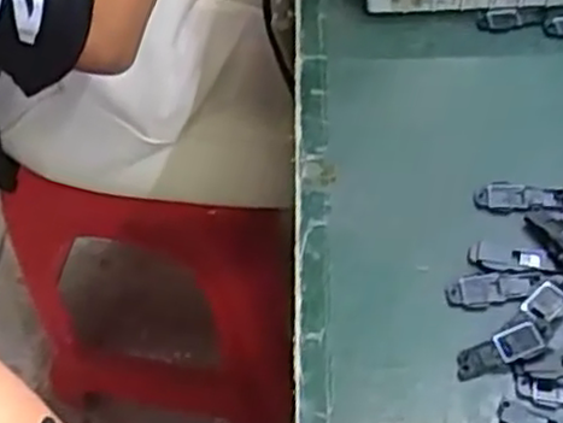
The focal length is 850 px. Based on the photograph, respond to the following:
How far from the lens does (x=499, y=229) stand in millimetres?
381

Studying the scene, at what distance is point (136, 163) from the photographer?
28.60 inches

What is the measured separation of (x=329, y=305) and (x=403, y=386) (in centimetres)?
4.9

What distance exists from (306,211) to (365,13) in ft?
0.451

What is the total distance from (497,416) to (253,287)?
1.683ft

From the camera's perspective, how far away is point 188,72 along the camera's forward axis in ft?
2.265

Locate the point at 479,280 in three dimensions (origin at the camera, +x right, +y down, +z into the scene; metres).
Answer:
(0.086, 0.030, 0.362)

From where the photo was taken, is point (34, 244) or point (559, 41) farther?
point (34, 244)

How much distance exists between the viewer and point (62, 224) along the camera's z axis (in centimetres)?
82.3

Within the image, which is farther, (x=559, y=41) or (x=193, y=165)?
(x=193, y=165)

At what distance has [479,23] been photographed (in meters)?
0.461

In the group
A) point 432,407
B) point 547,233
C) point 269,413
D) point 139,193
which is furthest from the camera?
point 269,413

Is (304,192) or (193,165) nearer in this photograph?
(304,192)

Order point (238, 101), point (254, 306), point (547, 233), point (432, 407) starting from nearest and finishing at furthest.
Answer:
1. point (432, 407)
2. point (547, 233)
3. point (238, 101)
4. point (254, 306)

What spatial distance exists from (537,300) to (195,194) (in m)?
0.448

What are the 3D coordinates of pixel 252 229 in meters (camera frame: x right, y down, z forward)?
(-0.026, 0.016, 0.780)

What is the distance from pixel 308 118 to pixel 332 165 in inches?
1.20

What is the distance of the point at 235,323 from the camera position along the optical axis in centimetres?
86.4

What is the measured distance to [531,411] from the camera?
0.325m

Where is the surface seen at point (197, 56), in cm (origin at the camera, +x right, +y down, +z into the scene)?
(-6.8, -12.7, 69.4)

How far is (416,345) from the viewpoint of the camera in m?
0.349

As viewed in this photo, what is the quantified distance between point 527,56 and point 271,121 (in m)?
0.276

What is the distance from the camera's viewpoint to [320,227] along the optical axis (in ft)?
1.279
